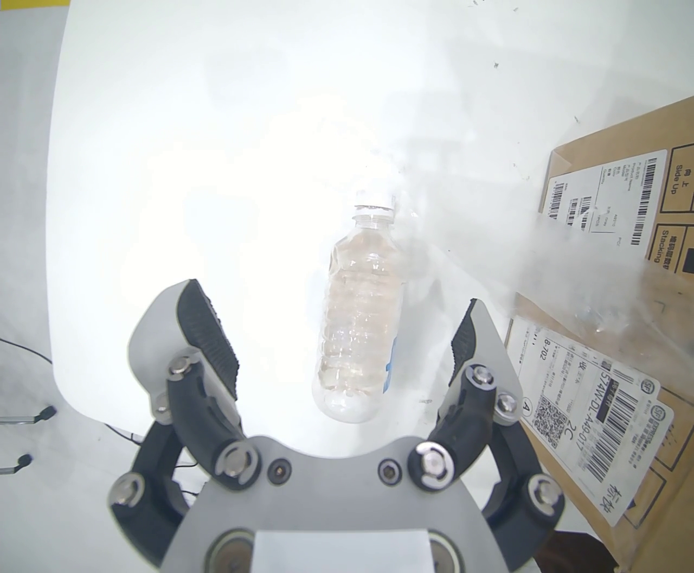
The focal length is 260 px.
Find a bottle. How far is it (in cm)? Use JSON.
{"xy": [367, 277], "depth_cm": 18.1}
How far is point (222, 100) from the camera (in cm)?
21.4
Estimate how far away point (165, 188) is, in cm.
23.5
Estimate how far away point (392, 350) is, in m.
0.206
